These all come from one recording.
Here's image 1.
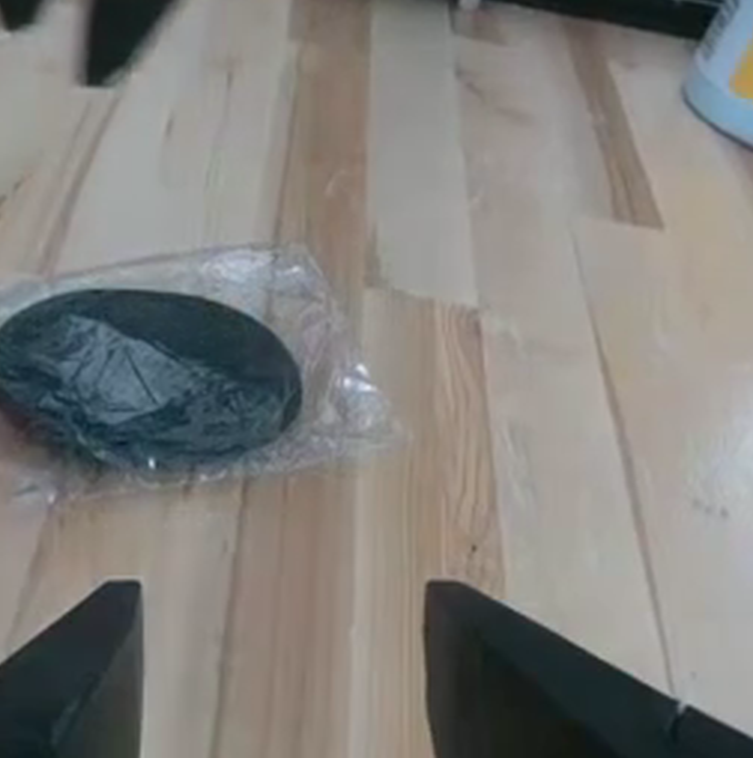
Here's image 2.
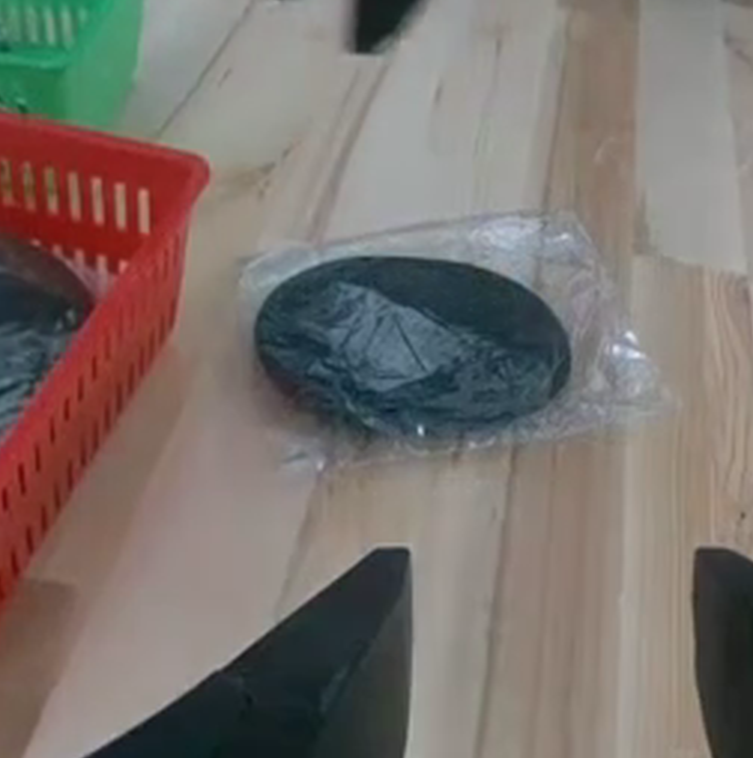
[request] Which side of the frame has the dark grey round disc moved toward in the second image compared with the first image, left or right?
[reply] right
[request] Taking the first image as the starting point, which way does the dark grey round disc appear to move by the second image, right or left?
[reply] right
